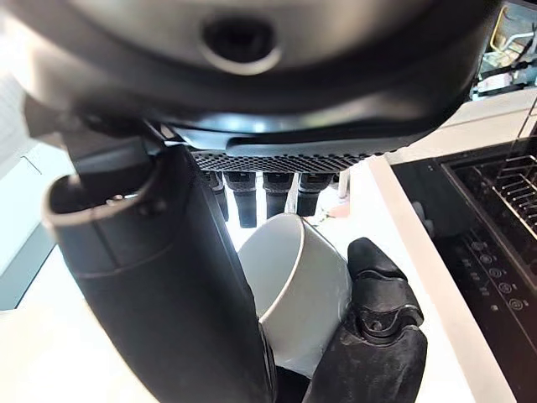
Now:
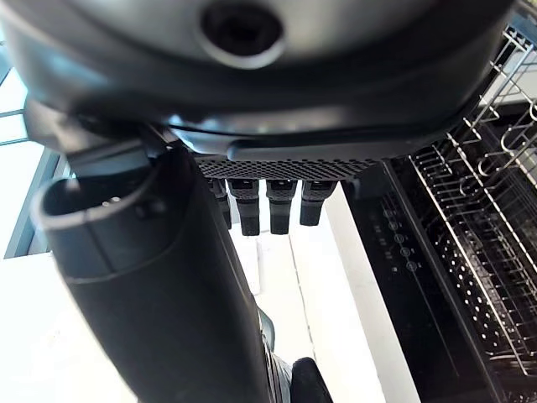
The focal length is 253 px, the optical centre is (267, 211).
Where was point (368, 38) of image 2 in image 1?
on the gripper
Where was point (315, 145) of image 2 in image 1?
on the gripper
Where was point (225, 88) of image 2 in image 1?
on the gripper
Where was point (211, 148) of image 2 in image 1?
on the gripper
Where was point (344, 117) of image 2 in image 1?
on the gripper
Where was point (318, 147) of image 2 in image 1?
on the gripper
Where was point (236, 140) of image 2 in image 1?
on the gripper
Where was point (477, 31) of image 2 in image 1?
on the gripper
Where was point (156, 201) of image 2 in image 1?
on the gripper
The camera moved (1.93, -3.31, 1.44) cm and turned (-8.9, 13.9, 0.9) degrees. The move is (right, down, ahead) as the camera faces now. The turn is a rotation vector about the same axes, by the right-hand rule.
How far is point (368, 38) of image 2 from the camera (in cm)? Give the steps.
In image 1: it moves with the camera, so can't triangulate
Depth by eye ≈ 4.1 cm
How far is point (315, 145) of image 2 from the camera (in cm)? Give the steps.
In image 1: it moves with the camera, so can't triangulate
Depth by eye ≈ 6.1 cm
